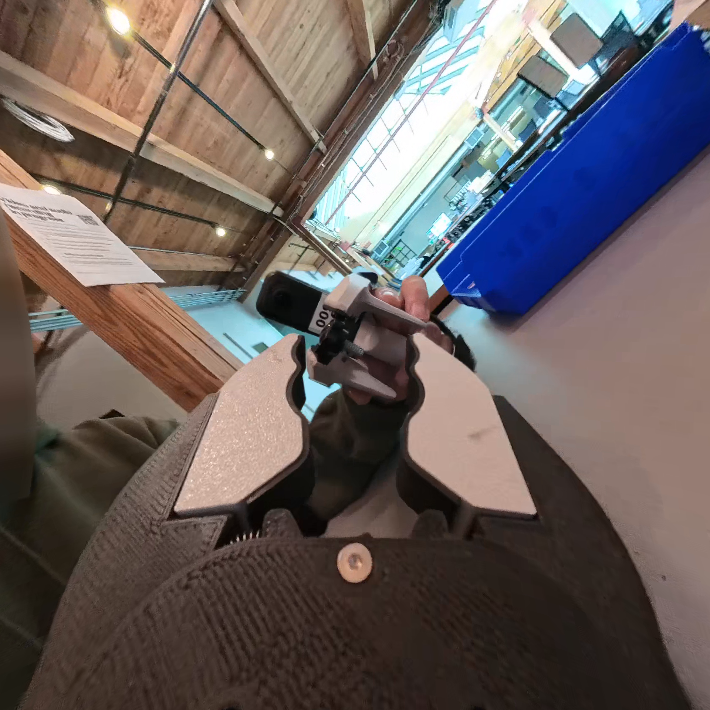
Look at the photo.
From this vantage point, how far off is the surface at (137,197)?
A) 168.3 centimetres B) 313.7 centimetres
B
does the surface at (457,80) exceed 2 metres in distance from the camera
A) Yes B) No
A
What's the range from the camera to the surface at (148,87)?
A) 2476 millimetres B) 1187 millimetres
A
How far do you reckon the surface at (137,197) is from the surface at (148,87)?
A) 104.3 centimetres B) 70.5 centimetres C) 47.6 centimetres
A
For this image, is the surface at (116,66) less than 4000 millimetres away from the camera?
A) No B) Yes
B
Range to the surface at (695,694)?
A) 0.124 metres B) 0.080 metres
B
